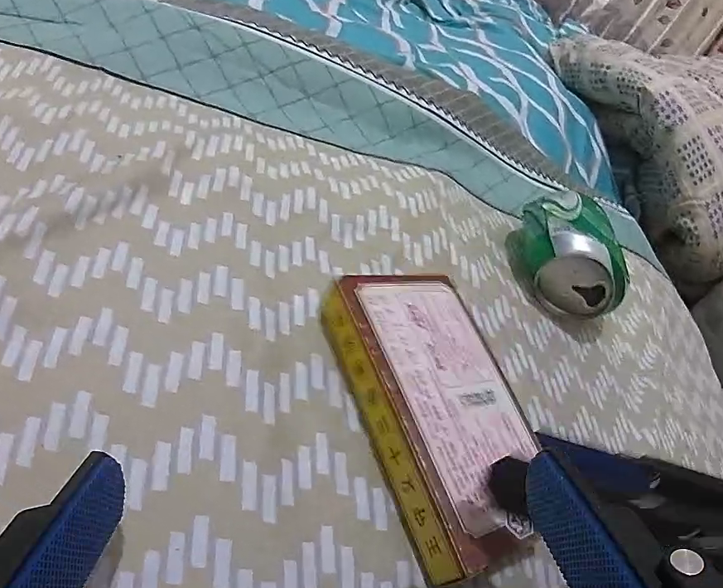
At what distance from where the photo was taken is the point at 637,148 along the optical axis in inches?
25.57

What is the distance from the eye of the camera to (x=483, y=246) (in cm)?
32.2

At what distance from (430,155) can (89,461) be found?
339 millimetres

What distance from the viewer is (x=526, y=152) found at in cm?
47.5

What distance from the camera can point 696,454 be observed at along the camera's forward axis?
0.31m

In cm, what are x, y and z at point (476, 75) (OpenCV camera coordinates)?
(14.0, -26.1, 56.0)

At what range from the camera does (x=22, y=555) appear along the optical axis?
2.48 inches

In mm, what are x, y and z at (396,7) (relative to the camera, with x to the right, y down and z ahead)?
(63, -472, 745)

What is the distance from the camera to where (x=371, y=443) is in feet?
0.60

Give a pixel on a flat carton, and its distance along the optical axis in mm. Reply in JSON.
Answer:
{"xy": [430, 410], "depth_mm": 182}

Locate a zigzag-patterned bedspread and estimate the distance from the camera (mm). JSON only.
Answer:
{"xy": [12, 277], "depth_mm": 148}

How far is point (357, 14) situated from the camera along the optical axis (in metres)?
0.60

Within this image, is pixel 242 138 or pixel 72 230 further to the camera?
pixel 242 138

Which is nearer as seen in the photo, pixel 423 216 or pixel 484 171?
pixel 423 216

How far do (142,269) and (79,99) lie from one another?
0.12 m

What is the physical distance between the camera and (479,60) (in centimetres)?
63.0

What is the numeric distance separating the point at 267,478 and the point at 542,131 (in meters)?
0.55

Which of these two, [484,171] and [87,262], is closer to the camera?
[87,262]

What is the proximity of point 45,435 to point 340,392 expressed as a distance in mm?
108

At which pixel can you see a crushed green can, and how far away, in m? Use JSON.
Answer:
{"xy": [576, 267], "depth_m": 0.295}
